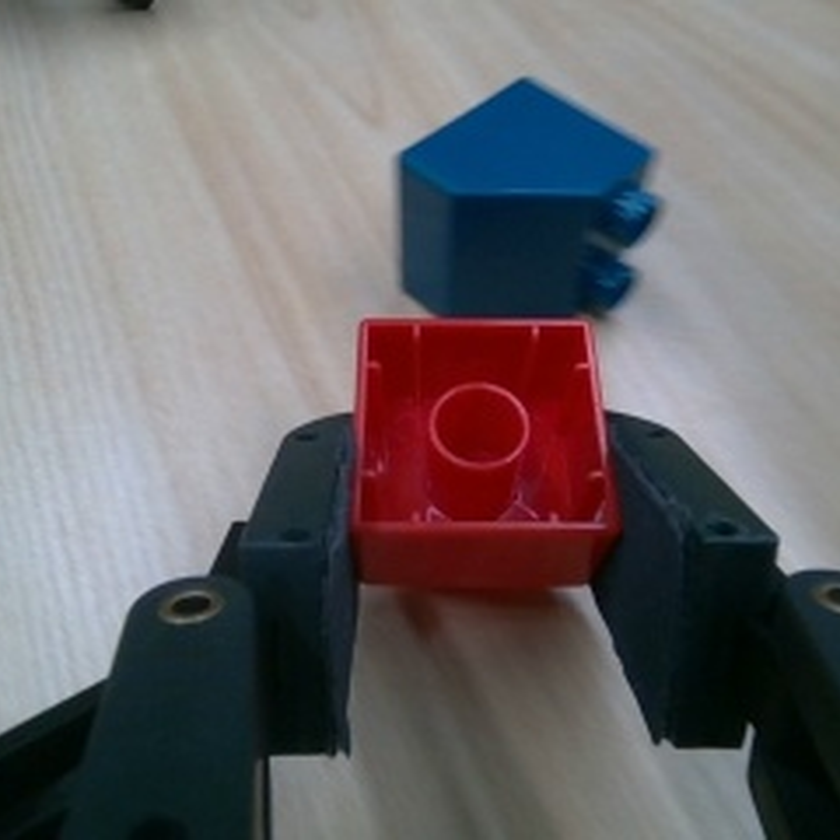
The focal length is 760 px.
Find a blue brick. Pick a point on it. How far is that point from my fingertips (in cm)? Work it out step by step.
Where the fingertips would meet: at (471, 478), depth ≈ 11.2 cm
Blue brick: at (519, 197), depth ≈ 11.7 cm
Ahead = object depth - fingertip depth = 11.7 - 11.2 = 0.5 cm
Right of the fingertips ≈ 0.8 cm
Down from the fingertips ≈ -4.3 cm
Total distance = √(ahead² + right² + down²) = √(0.5² + 0.8² + (-4.3)²) = 4.4 cm
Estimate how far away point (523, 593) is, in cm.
11.5
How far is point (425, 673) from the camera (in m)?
0.11
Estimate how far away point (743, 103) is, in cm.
17.8
